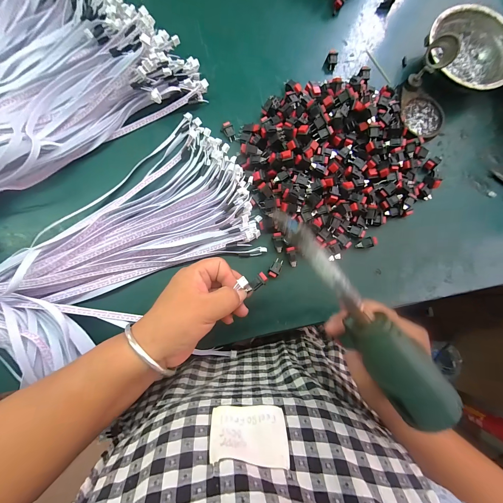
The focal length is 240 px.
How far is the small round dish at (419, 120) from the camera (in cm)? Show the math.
Endpoints: (425, 96), (425, 139)
Actual size ≈ 6.5 cm
Size in the image = 139 − 96 = 43 px
Depth = focal length × actual size ÷ size in the image = 240 × 6.5 ÷ 43 = 36.3 cm
